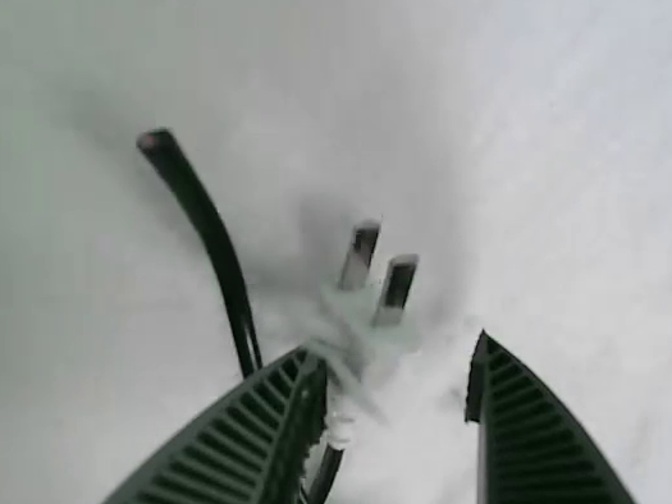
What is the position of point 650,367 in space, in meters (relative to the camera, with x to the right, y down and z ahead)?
(0.078, 0.029, 0.143)

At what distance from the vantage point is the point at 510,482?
0.086 metres

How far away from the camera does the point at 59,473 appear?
17.4 centimetres

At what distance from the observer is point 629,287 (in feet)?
0.433

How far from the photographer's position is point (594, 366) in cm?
14.4

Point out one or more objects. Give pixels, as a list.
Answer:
- loose plug (369, 322)

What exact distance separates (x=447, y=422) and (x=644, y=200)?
0.076 meters

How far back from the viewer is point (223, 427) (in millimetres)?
99

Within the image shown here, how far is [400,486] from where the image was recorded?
0.168m

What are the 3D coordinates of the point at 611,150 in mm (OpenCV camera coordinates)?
(56, -21, 117)

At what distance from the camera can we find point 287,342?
0.147 m

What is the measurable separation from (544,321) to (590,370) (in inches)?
0.77

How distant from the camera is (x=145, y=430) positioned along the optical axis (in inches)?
6.41

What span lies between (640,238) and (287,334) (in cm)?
8.4
